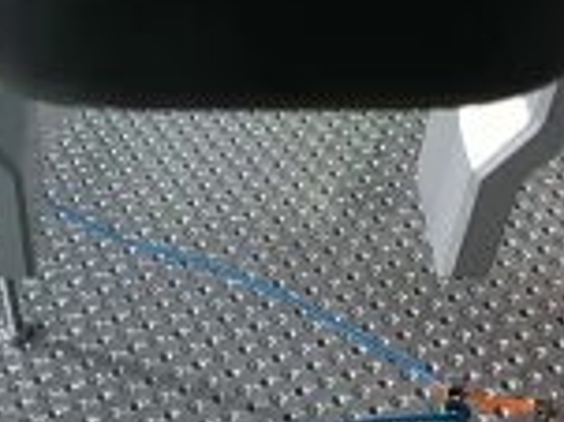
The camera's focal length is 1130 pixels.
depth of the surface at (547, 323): 66 cm
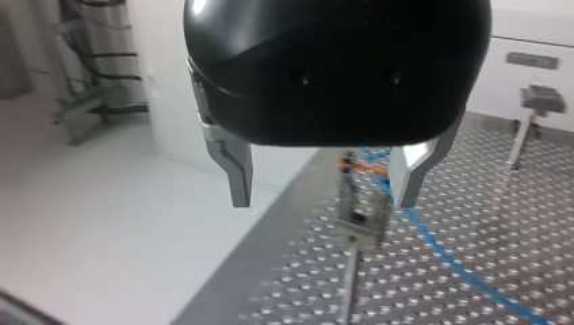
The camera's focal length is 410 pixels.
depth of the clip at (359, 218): 26 cm
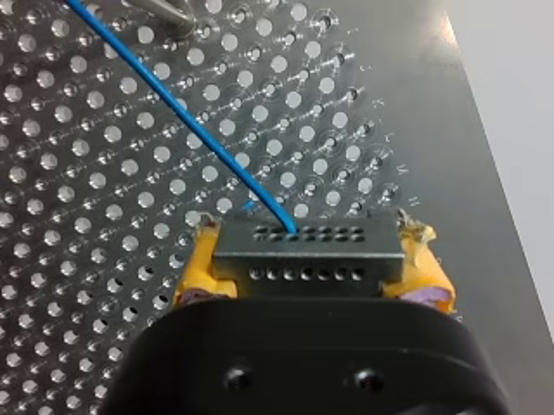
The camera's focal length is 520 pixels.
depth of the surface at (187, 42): 32 cm
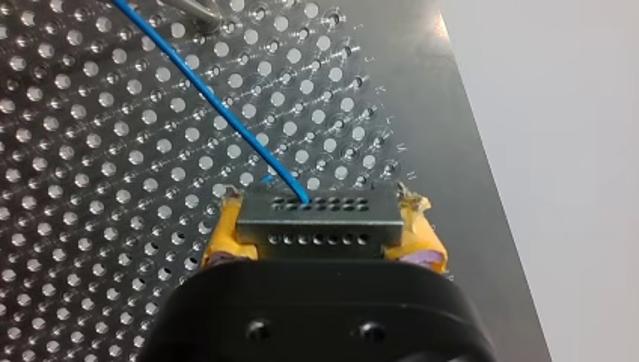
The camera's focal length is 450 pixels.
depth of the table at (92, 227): 34 cm
